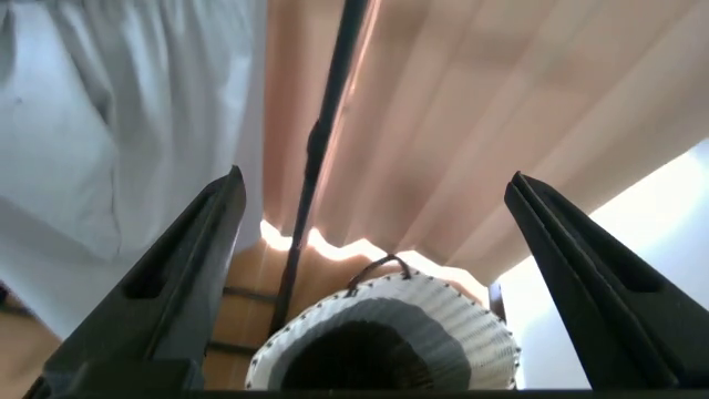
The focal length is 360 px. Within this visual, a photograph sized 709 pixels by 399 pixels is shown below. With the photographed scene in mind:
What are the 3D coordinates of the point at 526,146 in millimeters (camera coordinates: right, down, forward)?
(400, -126, 823)

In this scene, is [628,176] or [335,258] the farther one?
[335,258]

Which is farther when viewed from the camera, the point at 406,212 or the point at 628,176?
the point at 406,212

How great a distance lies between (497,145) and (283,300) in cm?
70.0

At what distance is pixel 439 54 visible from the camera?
0.700m

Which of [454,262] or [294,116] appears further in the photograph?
[454,262]

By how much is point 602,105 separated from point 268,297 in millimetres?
940

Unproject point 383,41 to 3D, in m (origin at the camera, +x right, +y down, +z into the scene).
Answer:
(0.058, -0.301, 0.673)

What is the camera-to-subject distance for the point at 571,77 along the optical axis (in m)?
0.677

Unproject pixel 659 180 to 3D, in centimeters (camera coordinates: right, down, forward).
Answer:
(67.3, -4.8, 78.0)

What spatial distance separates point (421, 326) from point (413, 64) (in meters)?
0.615

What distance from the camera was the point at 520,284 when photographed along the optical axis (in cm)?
113.4

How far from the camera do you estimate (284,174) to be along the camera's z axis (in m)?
1.021

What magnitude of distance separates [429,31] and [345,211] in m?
0.607

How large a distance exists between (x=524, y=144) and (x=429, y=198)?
0.300m

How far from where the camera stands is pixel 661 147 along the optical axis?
726 millimetres

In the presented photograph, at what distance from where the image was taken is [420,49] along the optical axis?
68.8 cm

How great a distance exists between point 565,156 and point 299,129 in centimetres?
61.8

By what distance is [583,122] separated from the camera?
73.7 centimetres

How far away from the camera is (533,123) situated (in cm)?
77.1

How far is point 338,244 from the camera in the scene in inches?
48.84
